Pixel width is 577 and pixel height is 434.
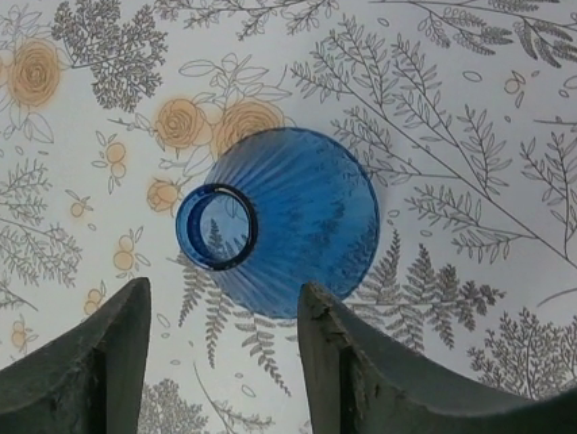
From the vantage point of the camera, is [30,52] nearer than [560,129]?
No

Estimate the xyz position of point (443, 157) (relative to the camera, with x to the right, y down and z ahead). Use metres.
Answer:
(0.069, -0.026, 0.246)

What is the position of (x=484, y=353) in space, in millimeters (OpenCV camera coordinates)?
(86, 60, 241)

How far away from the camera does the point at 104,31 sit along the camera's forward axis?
29.4cm

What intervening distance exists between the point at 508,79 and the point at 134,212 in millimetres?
195

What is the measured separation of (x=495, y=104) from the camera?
0.787ft

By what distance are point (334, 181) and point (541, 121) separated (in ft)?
0.293

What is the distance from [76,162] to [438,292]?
0.689 feet

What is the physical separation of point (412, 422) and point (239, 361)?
22.2cm

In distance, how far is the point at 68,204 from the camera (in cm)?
30.2

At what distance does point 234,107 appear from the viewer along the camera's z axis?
27.3 cm

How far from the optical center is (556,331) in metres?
0.234

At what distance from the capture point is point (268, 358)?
0.881 feet

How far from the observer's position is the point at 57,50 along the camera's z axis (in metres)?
0.304

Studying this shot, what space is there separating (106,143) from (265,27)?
0.360 ft

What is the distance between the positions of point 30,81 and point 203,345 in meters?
0.191

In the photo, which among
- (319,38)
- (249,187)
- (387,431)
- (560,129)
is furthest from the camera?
(319,38)

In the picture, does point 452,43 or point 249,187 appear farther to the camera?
point 452,43

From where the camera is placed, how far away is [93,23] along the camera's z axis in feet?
0.973

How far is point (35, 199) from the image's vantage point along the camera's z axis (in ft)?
1.014

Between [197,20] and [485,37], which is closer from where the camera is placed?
[485,37]

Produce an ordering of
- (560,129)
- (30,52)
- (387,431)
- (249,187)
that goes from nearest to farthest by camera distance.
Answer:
1. (387,431)
2. (249,187)
3. (560,129)
4. (30,52)

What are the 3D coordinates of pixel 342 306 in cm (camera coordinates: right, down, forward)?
(1.2, 2.0, 12.1)
